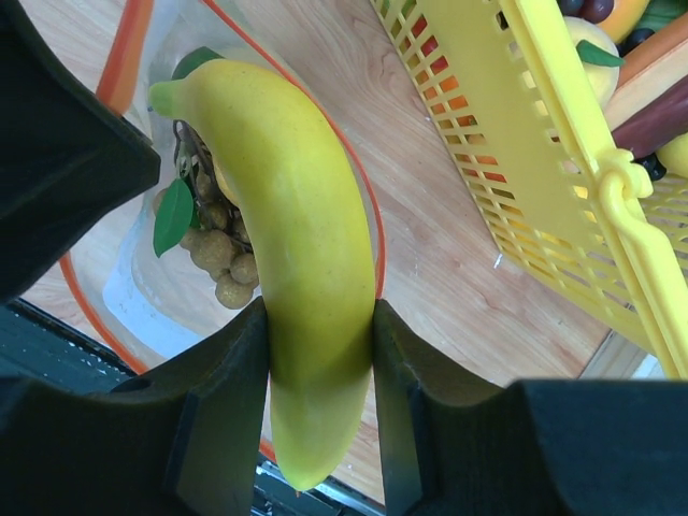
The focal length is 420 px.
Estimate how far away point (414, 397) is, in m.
0.067
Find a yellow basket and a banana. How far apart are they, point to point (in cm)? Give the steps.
Yellow basket: at (505, 161), depth ≈ 28.3 cm
Banana: at (291, 215), depth ≈ 11.3 cm
Difference across the image ≈ 13.6 cm
Depth difference = 28.3 - 11.3 = 17.0 cm
Total distance = √(difference across the image² + depth difference²) = √(13.6² + 17.0²) = 21.8 cm
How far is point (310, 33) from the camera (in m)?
0.365
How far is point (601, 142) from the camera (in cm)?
17.2
